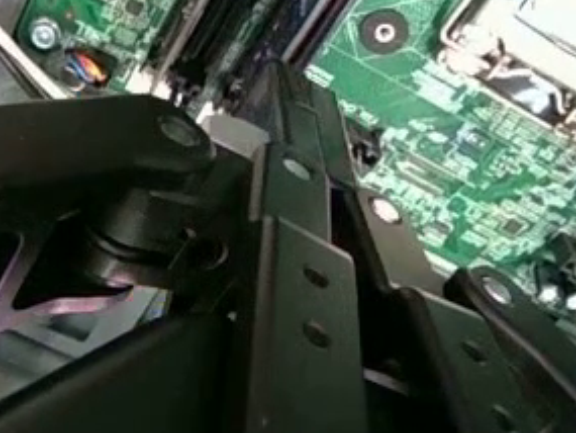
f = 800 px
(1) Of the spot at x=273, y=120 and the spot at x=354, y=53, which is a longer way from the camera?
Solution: the spot at x=354, y=53
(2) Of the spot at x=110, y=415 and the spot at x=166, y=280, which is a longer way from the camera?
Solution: the spot at x=166, y=280
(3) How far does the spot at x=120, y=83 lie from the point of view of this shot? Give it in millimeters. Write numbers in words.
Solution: two hundred seven millimetres
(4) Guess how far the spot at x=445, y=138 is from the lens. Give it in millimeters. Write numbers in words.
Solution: two hundred sixteen millimetres
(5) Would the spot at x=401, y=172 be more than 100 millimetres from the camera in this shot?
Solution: yes
